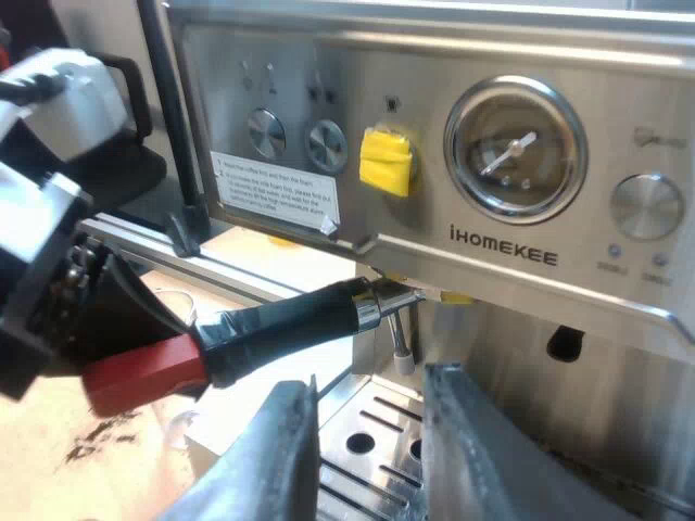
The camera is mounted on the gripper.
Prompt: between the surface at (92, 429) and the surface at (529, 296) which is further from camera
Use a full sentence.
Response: Of the surface at (92, 429) and the surface at (529, 296), the more remote from the camera is the surface at (92, 429).

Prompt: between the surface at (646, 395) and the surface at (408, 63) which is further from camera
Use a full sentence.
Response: Of the surface at (646, 395) and the surface at (408, 63), the more remote from the camera is the surface at (646, 395).

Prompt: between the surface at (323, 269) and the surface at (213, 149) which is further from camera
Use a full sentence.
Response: Of the surface at (323, 269) and the surface at (213, 149), the more remote from the camera is the surface at (323, 269).

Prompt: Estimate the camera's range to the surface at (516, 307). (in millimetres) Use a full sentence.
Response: The image puts the surface at (516, 307) at a depth of 237 mm.

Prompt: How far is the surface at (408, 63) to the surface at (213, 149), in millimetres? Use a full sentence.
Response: distance from the surface at (408, 63) to the surface at (213, 149) is roughly 113 mm

